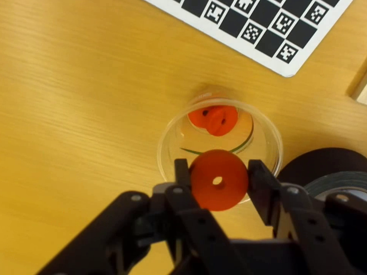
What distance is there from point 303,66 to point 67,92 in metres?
0.253

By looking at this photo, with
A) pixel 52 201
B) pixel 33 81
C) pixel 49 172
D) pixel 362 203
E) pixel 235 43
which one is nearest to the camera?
pixel 362 203

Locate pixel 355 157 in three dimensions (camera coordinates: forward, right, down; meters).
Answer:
(0.313, 0.184, 0.022)

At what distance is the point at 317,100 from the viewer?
303 millimetres

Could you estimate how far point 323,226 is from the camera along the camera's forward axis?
9.7cm

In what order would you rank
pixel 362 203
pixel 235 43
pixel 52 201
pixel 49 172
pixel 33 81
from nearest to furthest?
1. pixel 362 203
2. pixel 235 43
3. pixel 33 81
4. pixel 49 172
5. pixel 52 201

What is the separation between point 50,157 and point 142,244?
0.925ft

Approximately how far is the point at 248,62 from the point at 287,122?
8.2cm

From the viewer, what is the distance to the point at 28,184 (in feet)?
1.227

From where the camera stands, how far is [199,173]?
0.165m

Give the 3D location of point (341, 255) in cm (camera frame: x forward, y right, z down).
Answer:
(8.2, 4.5, 3.3)

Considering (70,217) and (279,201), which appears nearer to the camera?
(279,201)

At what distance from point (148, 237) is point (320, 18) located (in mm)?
246

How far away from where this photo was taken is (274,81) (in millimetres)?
296

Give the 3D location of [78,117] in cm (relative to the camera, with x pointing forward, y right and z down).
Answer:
(32.4, -12.4, -2.4)

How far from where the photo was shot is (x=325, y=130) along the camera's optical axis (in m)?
0.319

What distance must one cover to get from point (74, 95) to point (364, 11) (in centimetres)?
29.8

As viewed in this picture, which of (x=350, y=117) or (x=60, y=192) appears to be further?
(x=60, y=192)

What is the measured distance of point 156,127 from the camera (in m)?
0.327

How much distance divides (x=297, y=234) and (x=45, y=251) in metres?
0.453

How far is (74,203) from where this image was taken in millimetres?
386

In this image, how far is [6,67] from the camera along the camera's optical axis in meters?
0.301

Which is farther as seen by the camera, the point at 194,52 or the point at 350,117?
the point at 350,117
